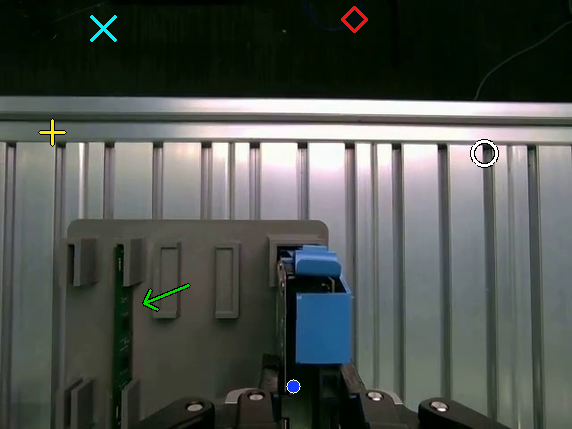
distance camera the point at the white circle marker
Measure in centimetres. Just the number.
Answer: 30.3
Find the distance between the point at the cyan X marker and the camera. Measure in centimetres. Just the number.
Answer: 111.0
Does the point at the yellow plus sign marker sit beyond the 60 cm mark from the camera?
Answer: no
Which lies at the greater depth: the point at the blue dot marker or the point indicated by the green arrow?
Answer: point indicated by the green arrow
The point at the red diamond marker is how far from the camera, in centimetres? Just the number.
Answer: 113.3
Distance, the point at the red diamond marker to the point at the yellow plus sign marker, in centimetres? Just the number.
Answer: 110.3
